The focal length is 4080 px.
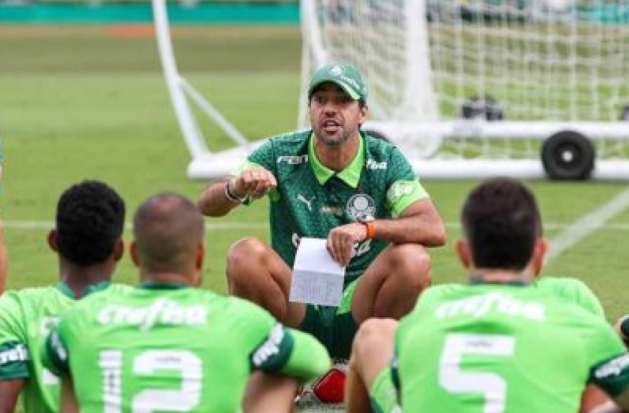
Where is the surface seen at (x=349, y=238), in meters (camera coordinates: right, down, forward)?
(0.13, 0.12, 14.83)

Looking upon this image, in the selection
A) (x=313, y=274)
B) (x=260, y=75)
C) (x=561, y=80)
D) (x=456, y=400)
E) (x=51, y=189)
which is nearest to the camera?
(x=456, y=400)

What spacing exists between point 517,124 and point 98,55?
80.2ft

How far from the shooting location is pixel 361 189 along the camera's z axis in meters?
15.9

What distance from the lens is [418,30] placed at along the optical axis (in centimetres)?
3510

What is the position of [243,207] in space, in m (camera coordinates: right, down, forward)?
(-0.49, 0.01, 28.06)

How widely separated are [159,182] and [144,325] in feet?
67.0

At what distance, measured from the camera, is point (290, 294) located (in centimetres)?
1544

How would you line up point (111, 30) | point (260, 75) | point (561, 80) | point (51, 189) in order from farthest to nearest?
point (111, 30) > point (260, 75) > point (561, 80) > point (51, 189)

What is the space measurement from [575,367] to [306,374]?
1124mm

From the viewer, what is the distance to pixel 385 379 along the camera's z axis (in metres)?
11.7

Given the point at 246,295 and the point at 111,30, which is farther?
the point at 111,30

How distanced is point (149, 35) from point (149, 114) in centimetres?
2504

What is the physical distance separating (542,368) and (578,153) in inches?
827

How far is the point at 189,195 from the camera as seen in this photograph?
2874cm

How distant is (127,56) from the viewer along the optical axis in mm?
58858

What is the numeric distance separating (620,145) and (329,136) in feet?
63.7

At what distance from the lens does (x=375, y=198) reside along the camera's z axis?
15836 mm

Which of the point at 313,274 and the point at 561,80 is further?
the point at 561,80

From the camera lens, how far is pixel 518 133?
114 feet

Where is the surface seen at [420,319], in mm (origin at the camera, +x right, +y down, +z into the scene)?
(264, 280, 10116)

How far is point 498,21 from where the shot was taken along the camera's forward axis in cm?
3754

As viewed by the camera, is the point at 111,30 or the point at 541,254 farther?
the point at 111,30
